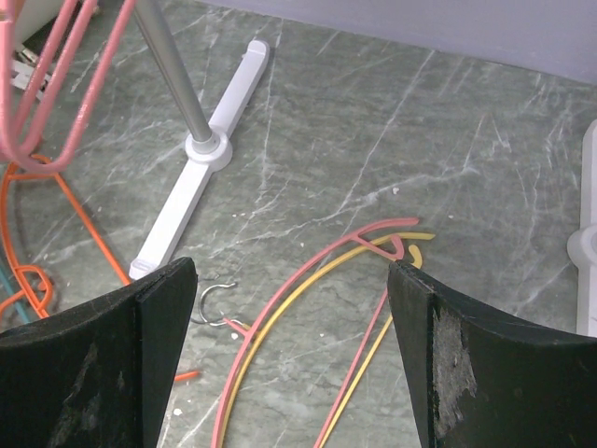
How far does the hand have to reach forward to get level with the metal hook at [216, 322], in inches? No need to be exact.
4
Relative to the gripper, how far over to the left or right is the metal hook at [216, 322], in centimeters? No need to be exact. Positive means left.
10
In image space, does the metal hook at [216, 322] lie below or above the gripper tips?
below
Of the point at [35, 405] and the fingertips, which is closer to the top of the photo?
the fingertips
